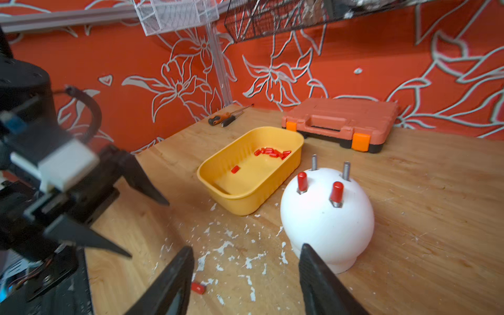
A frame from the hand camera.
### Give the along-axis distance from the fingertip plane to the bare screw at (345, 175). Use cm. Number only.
12.3

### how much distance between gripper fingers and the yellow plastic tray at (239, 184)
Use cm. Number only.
33.3

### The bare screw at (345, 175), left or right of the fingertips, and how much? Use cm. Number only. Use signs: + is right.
12.1

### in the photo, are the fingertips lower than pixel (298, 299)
no

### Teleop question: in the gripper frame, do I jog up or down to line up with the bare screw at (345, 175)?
down

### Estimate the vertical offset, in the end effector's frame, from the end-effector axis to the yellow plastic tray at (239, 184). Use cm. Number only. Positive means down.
16.5

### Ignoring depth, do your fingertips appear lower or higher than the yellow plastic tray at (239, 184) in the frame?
lower

